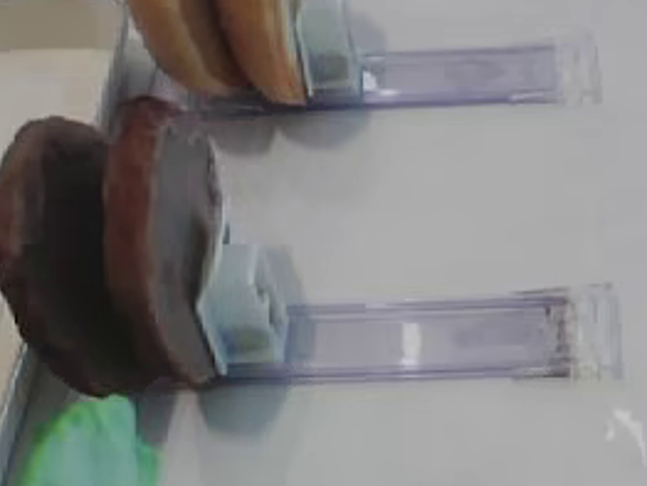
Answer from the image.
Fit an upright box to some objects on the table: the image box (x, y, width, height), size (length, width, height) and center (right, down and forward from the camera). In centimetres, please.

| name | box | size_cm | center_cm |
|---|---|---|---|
| clear plastic dispenser rail | [198, 200, 424, 182] | [13.9, 3.7, 4.2] | [3.2, 2.0, 41.1] |

